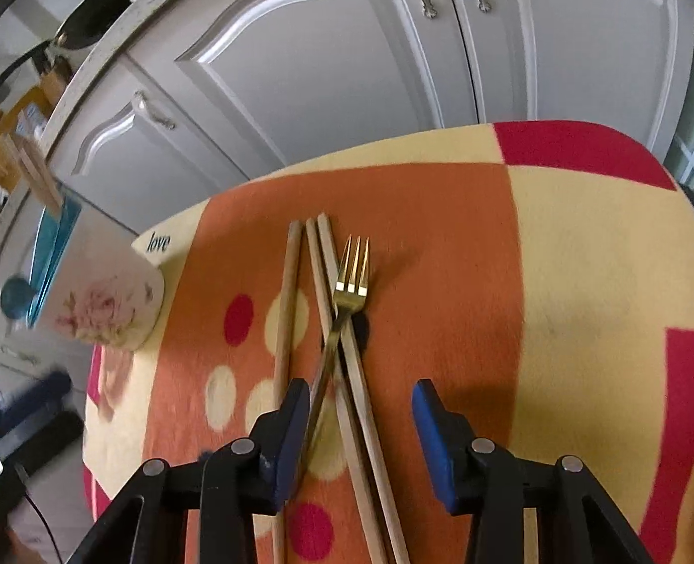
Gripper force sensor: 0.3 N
Need to know the nearer one: the spot at pixel (342, 124) or the spot at pixel (531, 381).
=> spot at pixel (531, 381)
Check whether the spot at pixel (238, 307) lies at a greater depth than the gold fork seen at (352, 275).
=> yep
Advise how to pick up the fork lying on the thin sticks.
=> Grip it gently by the handle and lift it straight up so the sticks underneath don't roll.
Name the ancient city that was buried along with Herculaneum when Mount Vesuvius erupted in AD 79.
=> Pompeii was buried along with Herculaneum in that eruption.
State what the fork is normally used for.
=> Picking up and eating food
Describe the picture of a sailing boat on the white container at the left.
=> The white container shows a pink flower, not a sailing boat.
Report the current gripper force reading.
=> 0.3 N
